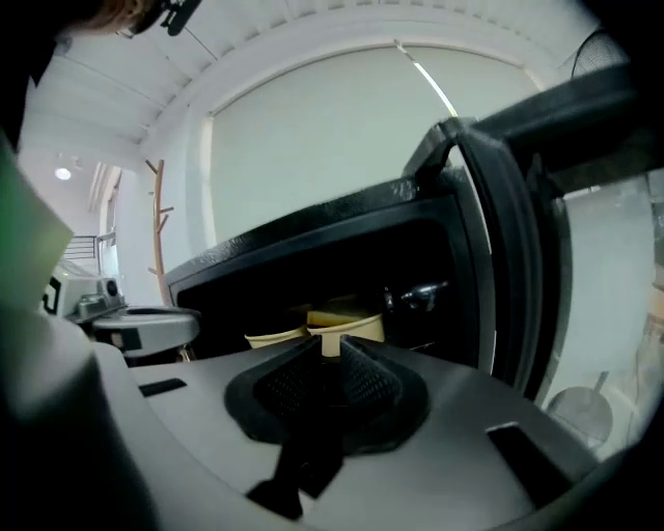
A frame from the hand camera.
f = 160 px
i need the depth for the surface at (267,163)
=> 81.0 centimetres
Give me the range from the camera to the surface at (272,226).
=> 12.2 centimetres
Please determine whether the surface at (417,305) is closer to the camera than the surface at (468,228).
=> no
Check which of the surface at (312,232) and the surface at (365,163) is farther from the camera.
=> the surface at (365,163)
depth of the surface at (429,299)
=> 13.5 centimetres
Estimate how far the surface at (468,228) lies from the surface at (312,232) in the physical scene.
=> 11.5 centimetres
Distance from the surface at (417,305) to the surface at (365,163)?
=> 81.3 centimetres
